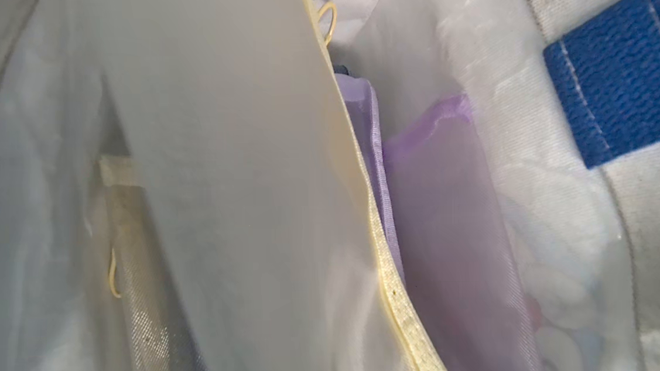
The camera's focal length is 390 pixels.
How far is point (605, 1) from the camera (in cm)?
10.8
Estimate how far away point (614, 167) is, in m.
0.117
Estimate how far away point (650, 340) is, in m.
0.116
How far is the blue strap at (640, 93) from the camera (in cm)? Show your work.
Real size ≈ 3.7 cm
Endpoints: (607, 9), (659, 141)
Apparent size = sqrt((659 - 607)^2 + (141 - 9)^2) = 142 px
Distance = focal length * real size / apparent size = 390 * 3.7 / 142 = 10.2 cm
